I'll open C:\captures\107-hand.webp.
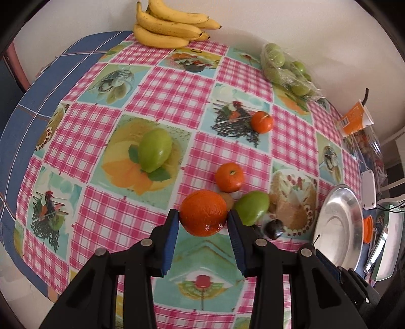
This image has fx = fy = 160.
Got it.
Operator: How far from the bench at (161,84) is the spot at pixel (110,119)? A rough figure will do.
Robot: 109 mm
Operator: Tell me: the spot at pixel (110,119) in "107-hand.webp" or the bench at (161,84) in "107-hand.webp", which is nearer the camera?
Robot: The spot at pixel (110,119) in "107-hand.webp"
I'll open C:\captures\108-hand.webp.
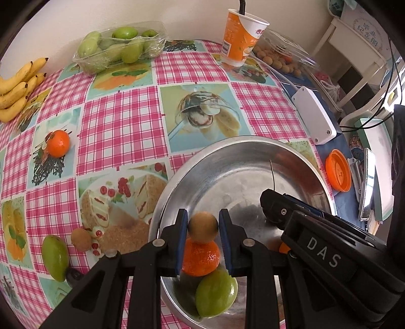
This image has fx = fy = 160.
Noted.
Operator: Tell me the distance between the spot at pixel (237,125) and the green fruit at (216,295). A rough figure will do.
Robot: 205 mm
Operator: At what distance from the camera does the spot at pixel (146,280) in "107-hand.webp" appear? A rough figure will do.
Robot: 52 mm
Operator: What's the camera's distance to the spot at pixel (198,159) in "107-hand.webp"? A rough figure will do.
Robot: 206 mm
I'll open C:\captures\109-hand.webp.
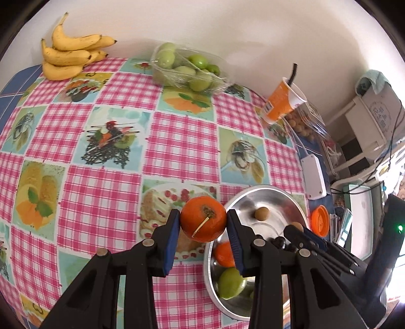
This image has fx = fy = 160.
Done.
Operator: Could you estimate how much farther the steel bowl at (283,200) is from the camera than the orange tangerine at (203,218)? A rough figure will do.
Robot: 153 mm
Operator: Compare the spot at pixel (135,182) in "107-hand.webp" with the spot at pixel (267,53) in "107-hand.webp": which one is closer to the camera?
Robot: The spot at pixel (135,182) in "107-hand.webp"
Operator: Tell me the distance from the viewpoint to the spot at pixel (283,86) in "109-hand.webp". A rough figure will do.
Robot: 285 mm
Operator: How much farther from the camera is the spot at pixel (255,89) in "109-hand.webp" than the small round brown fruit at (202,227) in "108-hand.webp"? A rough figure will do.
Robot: 307 mm
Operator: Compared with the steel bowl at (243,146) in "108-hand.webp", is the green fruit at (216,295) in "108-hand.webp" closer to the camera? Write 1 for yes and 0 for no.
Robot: 1
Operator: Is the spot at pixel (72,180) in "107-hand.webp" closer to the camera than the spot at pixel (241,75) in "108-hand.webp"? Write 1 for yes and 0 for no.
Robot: 1
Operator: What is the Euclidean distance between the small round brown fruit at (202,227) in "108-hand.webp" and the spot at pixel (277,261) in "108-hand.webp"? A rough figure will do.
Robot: 62 mm
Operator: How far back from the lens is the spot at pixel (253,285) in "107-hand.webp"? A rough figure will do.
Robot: 166 mm
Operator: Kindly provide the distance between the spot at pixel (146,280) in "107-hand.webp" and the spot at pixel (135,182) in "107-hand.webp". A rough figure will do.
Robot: 148 mm
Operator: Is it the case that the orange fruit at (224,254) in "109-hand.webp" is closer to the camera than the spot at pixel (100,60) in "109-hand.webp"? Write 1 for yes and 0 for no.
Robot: 1
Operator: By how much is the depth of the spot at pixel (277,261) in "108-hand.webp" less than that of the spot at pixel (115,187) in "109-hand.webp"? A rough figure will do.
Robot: 129 mm
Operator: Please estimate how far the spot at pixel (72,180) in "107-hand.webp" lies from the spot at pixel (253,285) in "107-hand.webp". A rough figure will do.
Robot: 291 mm
